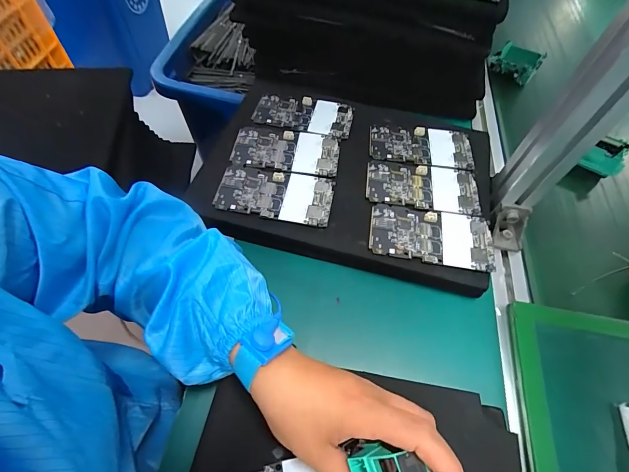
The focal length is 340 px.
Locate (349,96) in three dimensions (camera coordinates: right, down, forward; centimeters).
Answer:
(5.2, -20.6, 50.2)

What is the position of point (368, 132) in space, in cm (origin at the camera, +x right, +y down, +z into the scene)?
(7.2, -13.8, 45.0)

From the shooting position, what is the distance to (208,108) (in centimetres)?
65.9

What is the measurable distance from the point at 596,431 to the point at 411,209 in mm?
259

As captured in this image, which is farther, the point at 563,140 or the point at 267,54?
the point at 267,54

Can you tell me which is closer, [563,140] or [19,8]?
[563,140]

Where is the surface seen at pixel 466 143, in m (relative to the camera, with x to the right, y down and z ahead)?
(0.200, -0.122, 0.444)

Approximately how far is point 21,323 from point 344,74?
0.473 m

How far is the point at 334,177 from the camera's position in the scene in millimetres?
408

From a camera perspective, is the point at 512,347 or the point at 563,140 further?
the point at 512,347

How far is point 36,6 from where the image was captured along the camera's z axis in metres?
0.802

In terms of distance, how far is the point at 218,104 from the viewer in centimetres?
64.2

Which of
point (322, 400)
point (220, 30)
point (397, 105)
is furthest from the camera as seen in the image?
point (220, 30)

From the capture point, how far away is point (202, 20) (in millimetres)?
738

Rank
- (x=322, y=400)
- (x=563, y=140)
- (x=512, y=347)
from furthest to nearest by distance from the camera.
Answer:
(x=512, y=347)
(x=563, y=140)
(x=322, y=400)

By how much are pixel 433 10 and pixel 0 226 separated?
1.502 feet

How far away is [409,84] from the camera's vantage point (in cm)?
46.8

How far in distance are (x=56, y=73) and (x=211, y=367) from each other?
1.886 ft

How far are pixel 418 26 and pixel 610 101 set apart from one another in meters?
0.234

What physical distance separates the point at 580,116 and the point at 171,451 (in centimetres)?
45.2

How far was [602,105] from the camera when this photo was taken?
273 mm

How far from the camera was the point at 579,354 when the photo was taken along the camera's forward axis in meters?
0.329

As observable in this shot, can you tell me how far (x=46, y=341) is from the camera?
0.209m
